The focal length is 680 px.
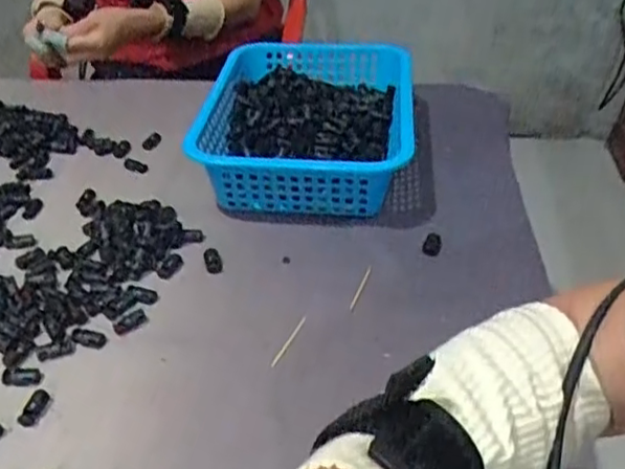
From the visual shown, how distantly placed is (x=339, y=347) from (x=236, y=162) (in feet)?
0.678

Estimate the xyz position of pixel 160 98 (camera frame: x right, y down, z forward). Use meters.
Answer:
(-0.204, -0.182, 0.908)

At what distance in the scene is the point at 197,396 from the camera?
0.512 m

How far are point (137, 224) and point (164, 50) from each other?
525 millimetres

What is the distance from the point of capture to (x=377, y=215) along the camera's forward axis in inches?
26.99

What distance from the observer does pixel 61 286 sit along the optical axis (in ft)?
1.961

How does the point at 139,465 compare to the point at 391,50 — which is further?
the point at 391,50

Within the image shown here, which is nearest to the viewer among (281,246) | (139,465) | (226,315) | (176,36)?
(139,465)

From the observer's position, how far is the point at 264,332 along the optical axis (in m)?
0.561

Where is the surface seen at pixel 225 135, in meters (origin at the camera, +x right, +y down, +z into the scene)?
(-0.094, -0.107, 0.734)

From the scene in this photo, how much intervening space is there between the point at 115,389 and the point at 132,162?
329mm

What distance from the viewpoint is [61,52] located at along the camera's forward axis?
941mm

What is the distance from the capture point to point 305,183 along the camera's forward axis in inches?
25.64

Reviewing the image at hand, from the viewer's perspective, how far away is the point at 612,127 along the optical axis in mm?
1940

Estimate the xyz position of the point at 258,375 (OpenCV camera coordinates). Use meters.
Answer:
(-0.042, 0.109, 0.525)

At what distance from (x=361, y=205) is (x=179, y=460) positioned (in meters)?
0.309

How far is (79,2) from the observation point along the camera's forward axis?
1146mm

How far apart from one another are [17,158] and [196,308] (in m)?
0.351

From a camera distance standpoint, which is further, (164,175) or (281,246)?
(164,175)

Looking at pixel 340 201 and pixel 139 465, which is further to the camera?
pixel 340 201

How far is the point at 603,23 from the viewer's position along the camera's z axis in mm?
2110

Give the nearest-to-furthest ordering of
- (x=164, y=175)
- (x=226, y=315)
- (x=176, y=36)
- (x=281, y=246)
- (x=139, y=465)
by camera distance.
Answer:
(x=139, y=465) < (x=226, y=315) < (x=281, y=246) < (x=164, y=175) < (x=176, y=36)

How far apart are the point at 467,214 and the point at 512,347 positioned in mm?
503
